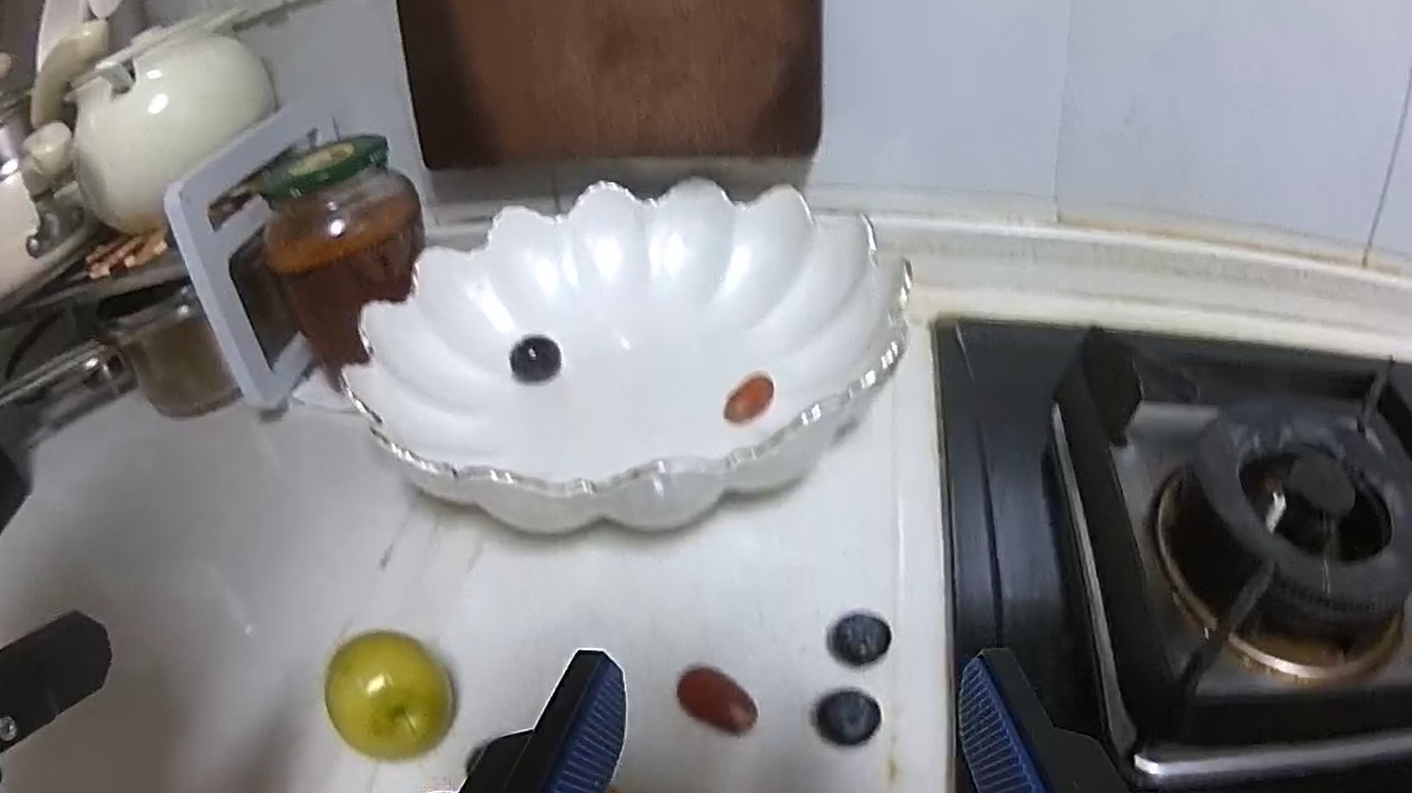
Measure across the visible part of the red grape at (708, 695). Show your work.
Physical size: about 3.1 cm
Edges: (678, 680), (757, 720)
Apparent size = sqrt((757 - 678)^2 + (720 - 680)^2) = 89 px
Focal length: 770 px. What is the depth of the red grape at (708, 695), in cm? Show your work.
Distance from the camera = focal length * physical size / apparent size = 770 * 3.1 / 89 = 26.8 cm
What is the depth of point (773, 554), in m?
0.320
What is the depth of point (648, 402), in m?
0.391
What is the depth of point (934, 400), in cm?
39.7
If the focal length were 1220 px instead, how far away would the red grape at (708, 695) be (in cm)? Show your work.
Distance from the camera = focal length * physical size / apparent size = 1220 * 3.1 / 89 = 42.5 cm
